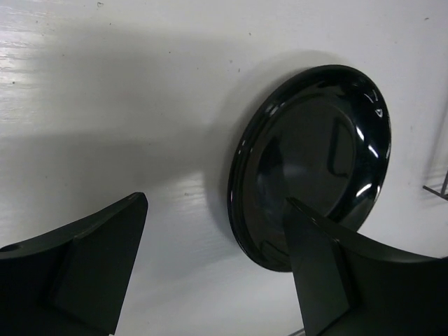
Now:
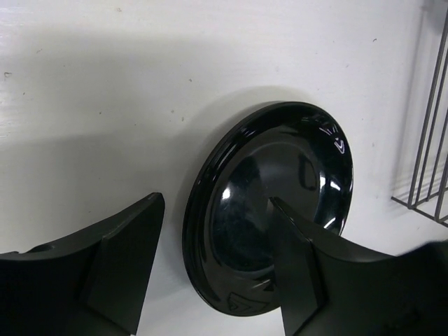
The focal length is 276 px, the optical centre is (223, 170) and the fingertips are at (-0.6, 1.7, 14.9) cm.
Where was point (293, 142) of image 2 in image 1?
[331, 103]
